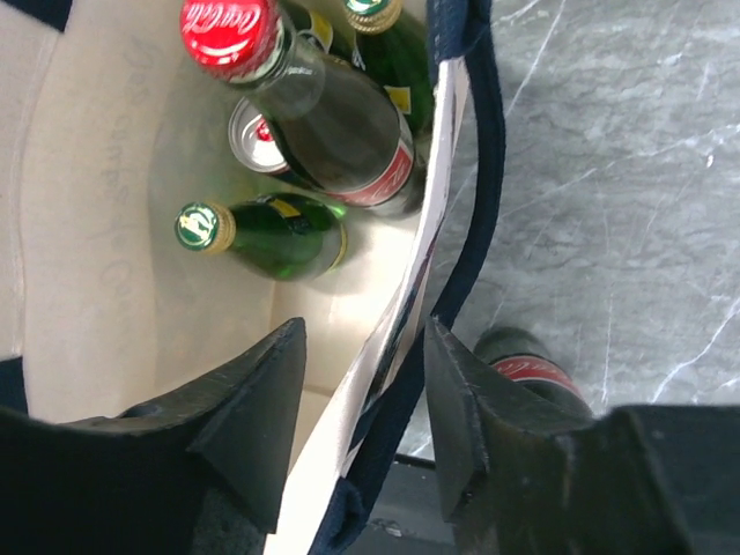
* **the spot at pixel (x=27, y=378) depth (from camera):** 21.0 cm
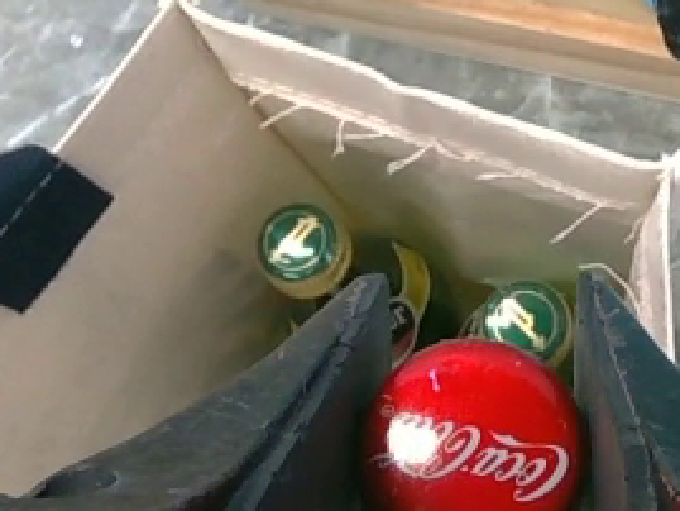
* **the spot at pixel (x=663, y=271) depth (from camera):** 21.0 cm
